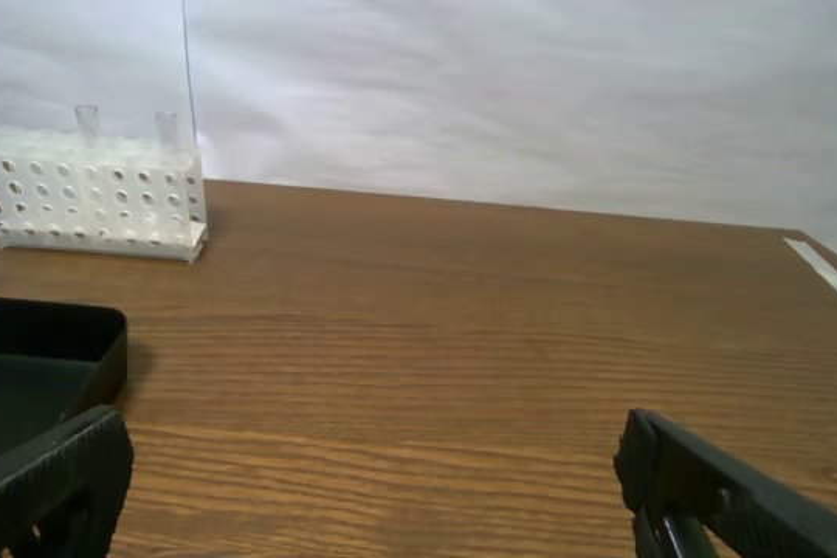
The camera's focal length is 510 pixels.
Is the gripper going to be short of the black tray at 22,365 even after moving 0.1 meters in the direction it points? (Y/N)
Y
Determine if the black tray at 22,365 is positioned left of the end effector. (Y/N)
Y
